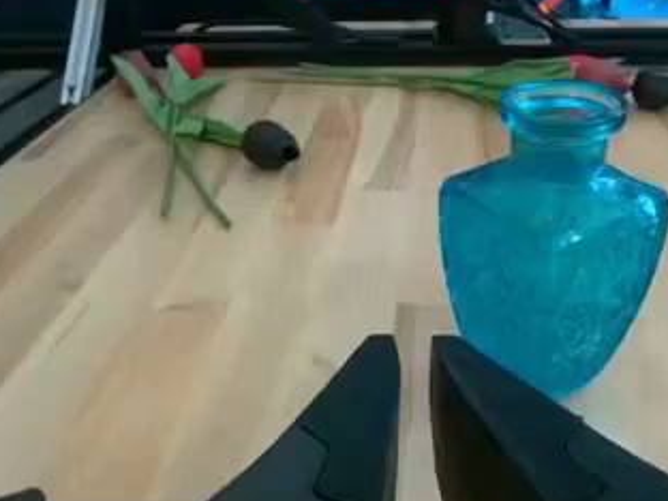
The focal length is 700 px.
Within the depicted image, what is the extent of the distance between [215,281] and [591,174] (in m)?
0.215

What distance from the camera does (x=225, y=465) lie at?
0.905 ft

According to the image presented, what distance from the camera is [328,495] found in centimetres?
6.0

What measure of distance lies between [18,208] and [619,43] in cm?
59.7

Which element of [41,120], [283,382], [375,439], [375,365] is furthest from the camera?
[41,120]

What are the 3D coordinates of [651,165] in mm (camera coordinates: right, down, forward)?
(220, -58, 471)

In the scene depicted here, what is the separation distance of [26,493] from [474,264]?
19.4 centimetres

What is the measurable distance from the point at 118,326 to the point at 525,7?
54.2 cm

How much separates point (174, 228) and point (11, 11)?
0.571 metres

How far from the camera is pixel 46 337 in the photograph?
35.6 cm

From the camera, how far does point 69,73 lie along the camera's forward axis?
68.5cm

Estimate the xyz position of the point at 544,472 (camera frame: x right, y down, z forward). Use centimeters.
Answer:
(2.0, 2.1, 6.4)

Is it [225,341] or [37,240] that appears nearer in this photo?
[225,341]

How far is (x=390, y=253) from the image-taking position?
15.67 inches

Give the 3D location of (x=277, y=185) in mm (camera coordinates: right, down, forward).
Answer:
(-38, -45, 484)

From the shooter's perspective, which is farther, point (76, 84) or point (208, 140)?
point (76, 84)

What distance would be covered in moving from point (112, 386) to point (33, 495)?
0.063m

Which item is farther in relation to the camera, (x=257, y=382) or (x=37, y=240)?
(x=37, y=240)

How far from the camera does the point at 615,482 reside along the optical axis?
0.203ft

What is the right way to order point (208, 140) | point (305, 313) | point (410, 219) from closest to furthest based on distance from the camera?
point (305, 313) < point (410, 219) < point (208, 140)

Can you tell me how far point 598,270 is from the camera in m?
0.250

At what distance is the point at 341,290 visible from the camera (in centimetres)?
37.1

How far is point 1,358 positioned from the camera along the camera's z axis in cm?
34.4
